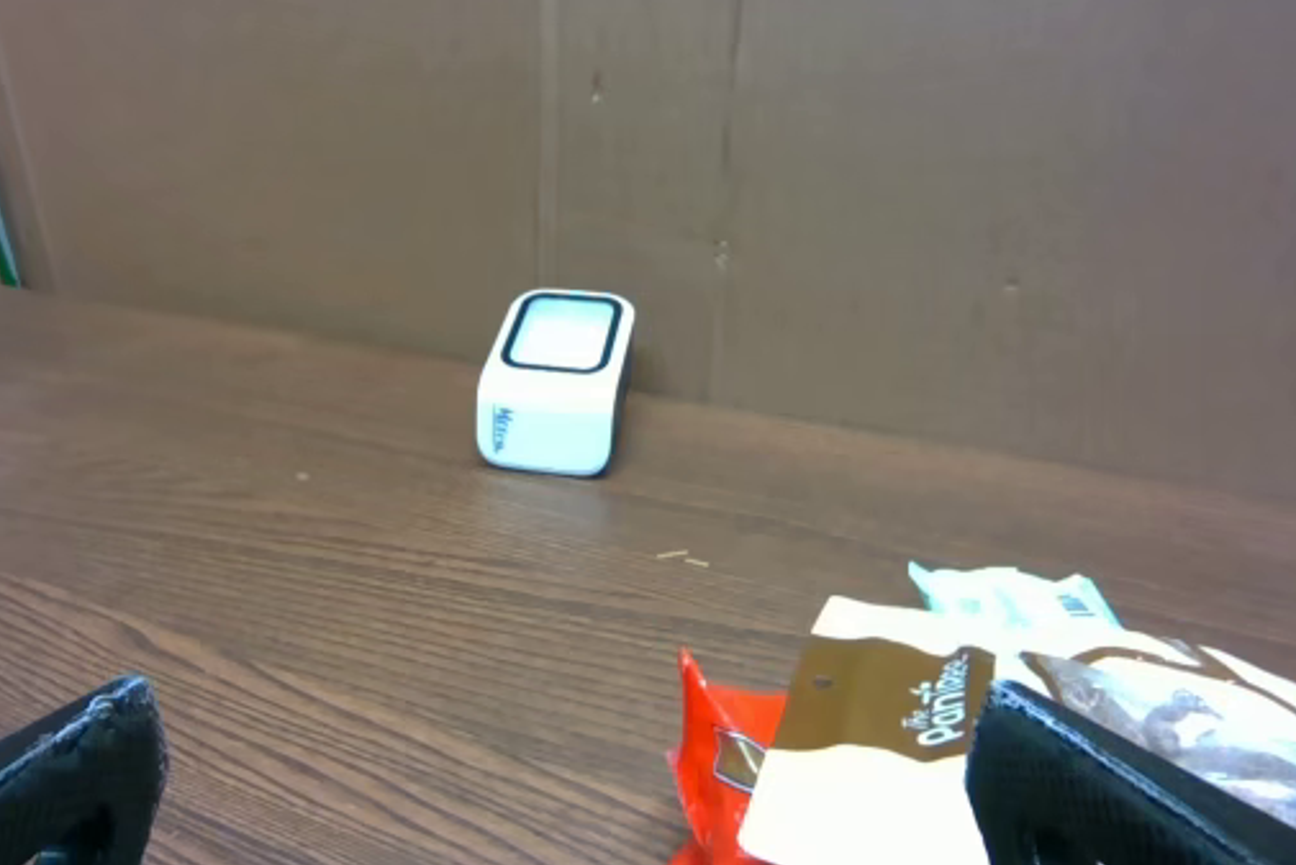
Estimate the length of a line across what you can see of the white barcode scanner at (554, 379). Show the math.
True size ≈ 9.3 cm
Edges: (483, 370), (626, 389)
Size in pixels = √((626 - 483)² + (389 - 370)²) = 144 px
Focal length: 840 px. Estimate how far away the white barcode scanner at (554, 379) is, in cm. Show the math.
Depth = focal length × true size / size in pixels = 840 × 9.3 / 144 = 54.3 cm
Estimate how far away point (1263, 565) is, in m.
0.451
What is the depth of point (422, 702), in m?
0.358
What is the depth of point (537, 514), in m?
0.499
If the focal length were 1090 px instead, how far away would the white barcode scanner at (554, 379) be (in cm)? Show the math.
Depth = focal length × true size / size in pixels = 1090 × 9.3 / 144 = 70.4 cm
